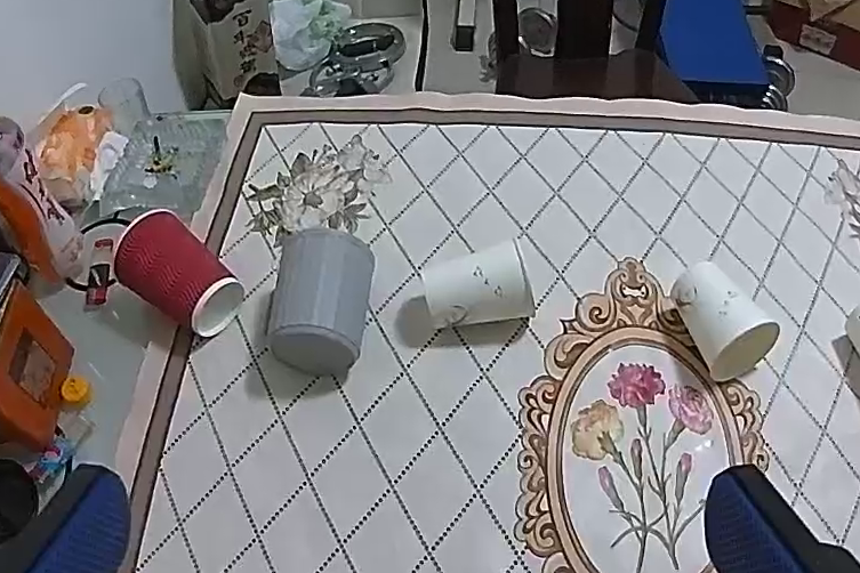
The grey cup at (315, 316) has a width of 79 mm.
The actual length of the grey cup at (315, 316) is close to 121 mm.
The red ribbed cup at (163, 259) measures 72 mm across.
